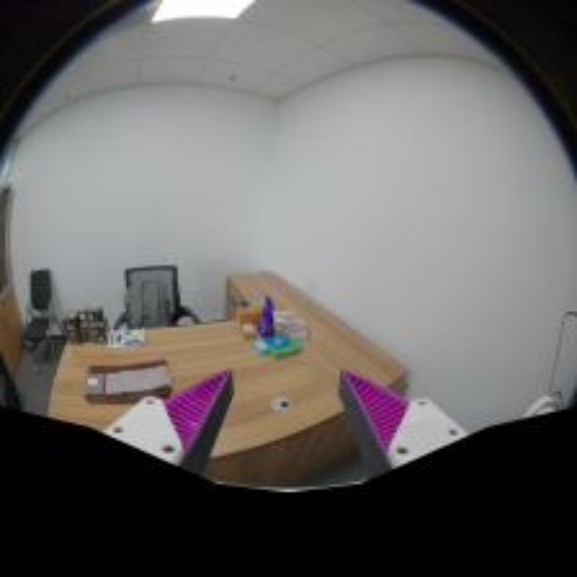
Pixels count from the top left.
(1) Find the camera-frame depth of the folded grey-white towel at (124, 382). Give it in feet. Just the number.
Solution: 1.9
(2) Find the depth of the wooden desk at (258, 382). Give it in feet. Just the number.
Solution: 2.6
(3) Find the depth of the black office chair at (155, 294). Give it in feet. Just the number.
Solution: 4.3
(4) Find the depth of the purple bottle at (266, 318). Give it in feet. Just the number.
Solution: 3.5
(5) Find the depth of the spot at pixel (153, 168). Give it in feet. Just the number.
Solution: 4.9
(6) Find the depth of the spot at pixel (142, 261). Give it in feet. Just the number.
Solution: 5.7
